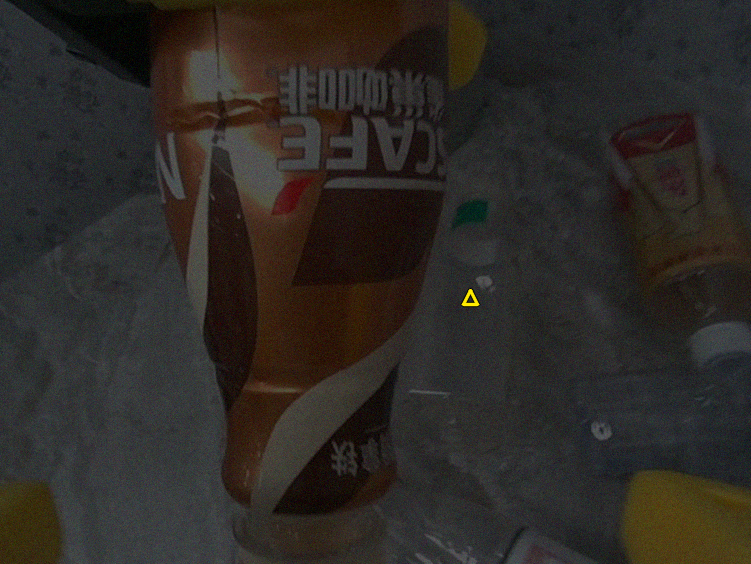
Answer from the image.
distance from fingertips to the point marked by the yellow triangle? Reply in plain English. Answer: From the end effector fingertips to the point marked by the yellow triangle it is 35.1 centimetres.
